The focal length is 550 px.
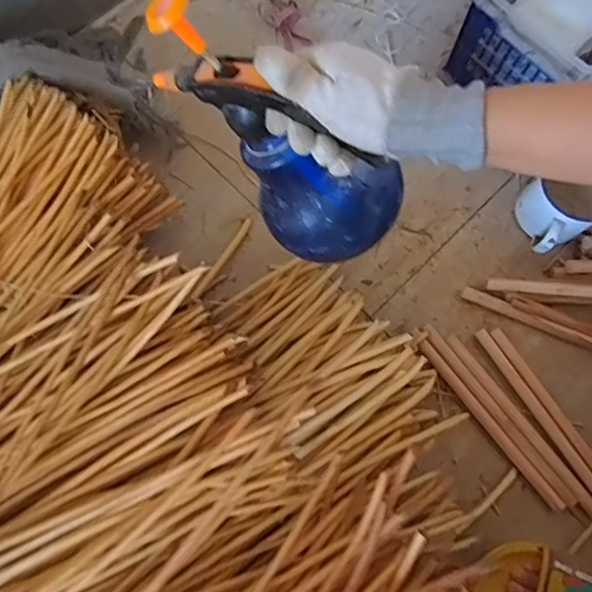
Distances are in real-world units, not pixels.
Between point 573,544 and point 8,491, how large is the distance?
0.587m

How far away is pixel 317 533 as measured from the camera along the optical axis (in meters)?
0.547

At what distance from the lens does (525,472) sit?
0.645 m

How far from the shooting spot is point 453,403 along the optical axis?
664 millimetres

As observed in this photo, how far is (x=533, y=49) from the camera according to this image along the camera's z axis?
25.16 inches

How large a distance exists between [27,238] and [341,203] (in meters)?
0.340

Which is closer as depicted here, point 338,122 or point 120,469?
point 338,122

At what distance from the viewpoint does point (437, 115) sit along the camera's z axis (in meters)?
0.333

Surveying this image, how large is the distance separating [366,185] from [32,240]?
360 mm

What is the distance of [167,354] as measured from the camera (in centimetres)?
55.1

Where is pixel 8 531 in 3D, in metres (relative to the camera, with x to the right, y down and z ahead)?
(-0.254, 0.207, 0.490)

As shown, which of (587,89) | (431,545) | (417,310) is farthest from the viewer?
(417,310)

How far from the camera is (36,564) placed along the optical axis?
1.594 feet

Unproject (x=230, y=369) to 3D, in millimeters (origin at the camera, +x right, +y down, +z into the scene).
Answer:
(-63, 70, 531)

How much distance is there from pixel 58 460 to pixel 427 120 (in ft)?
1.446

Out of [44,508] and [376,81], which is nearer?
[376,81]

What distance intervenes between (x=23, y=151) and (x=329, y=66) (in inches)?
14.40

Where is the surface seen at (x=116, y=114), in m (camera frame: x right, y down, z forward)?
(-0.213, -0.216, 0.626)

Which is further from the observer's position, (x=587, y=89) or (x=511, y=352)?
(x=511, y=352)

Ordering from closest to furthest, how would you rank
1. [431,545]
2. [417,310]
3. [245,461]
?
[245,461] → [431,545] → [417,310]

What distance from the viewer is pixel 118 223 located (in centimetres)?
58.9

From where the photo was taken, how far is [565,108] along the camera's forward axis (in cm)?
32.7

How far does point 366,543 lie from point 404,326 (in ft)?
0.915
